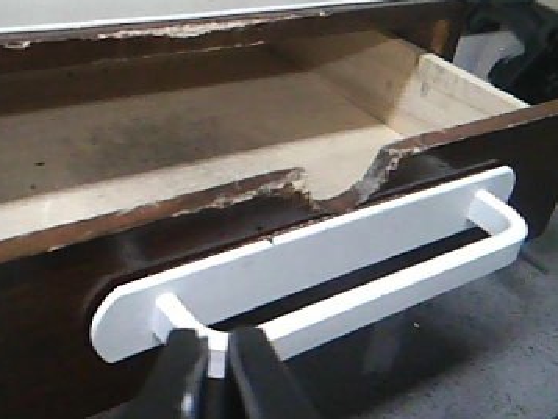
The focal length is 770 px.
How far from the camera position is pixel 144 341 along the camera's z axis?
0.246 metres

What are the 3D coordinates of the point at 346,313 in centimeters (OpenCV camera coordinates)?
(2.2, 3.4, 25.7)

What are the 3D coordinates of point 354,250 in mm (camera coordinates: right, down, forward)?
(28, 15, 292)

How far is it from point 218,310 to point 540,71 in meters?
0.314

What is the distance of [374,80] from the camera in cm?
46.6

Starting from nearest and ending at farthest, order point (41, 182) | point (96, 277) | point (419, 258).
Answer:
1. point (96, 277)
2. point (419, 258)
3. point (41, 182)

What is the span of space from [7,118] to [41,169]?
0.169 ft

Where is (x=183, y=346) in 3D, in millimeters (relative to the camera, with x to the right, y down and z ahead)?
(-13, 18, 105)

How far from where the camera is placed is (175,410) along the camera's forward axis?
87 mm

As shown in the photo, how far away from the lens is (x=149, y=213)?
232 millimetres

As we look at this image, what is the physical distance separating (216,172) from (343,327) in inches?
5.85

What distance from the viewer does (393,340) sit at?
495 mm

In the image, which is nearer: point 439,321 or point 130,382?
point 130,382

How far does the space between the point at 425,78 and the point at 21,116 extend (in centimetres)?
22.3

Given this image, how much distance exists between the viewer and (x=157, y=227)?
231 millimetres

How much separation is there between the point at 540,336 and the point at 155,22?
0.343 meters

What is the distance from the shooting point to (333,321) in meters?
0.255

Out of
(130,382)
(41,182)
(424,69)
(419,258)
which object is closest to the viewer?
(130,382)

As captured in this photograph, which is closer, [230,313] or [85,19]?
[230,313]

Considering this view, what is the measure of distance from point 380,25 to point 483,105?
2.70 inches

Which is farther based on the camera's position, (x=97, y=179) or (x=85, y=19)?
(x=97, y=179)

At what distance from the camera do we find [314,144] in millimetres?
431

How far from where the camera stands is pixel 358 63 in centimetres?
47.4
